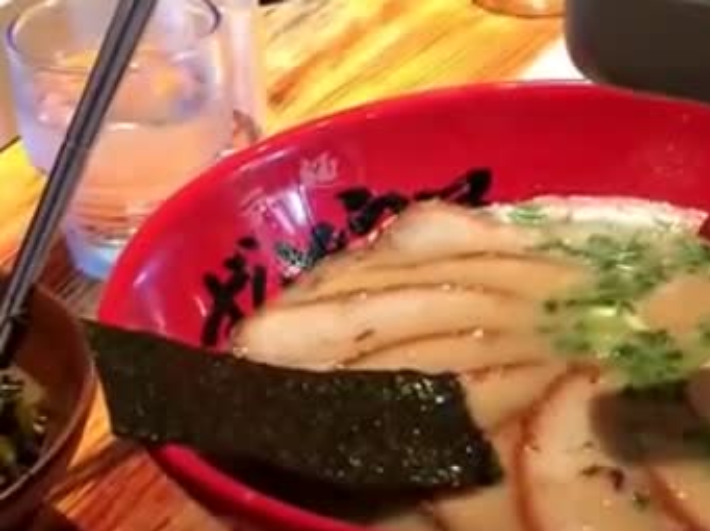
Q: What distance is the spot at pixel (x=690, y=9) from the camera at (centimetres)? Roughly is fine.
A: About 58 cm.
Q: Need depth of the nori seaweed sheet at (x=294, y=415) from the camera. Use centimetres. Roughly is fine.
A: The nori seaweed sheet at (x=294, y=415) sits about 64 cm away.
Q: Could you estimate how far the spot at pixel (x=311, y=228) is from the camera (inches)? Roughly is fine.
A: The depth is 29 in.
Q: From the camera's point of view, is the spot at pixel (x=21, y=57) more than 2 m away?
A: No
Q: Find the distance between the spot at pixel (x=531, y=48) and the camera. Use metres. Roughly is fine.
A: About 0.92 m.
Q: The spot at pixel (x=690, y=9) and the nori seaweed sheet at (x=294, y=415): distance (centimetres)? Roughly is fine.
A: I get 13 cm.
